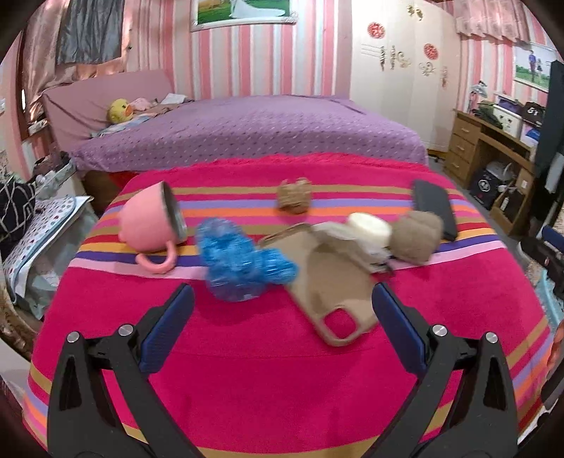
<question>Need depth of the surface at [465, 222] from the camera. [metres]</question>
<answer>0.282 m</answer>
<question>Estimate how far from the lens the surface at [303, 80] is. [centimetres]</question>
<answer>229.9 cm</answer>
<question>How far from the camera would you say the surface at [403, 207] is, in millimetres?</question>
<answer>310 mm</answer>
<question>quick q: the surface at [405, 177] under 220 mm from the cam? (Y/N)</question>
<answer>N</answer>
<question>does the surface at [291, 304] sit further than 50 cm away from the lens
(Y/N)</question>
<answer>N</answer>
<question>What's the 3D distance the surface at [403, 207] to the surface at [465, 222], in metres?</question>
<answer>0.134 m</answer>
